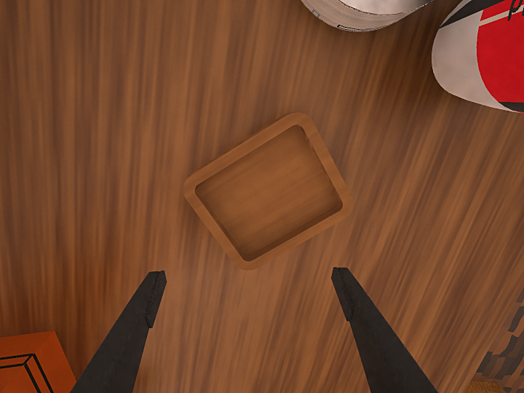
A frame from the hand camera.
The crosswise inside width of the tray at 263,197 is 2.3 in.
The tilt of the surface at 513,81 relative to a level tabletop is 85 degrees.
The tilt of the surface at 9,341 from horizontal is 90 degrees.
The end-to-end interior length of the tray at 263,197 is 2.7 in.
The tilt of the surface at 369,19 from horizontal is 90 degrees.
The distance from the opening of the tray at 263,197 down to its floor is 0.3 in.
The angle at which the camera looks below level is 72 degrees.
